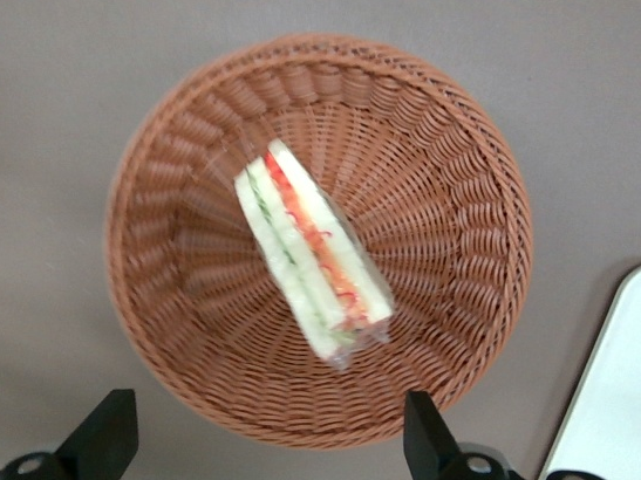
What distance separates the basket located at (164, 199) from the camera?

33.2 centimeters

Which is the more distant of the surface at (497, 94) and the surface at (507, 171)?

the surface at (497, 94)

What is the direct line distance between the surface at (229, 459) and the sandwich located at (311, 252)?

25.1 centimeters

Camera distance of the surface at (551, 467)?

40.1 centimeters

What's the camera depth reading for the sandwich located at (311, 252)?

26.7 centimeters

I want to know how far the tray located at (634, 410) is from the camera.

39.3 centimeters

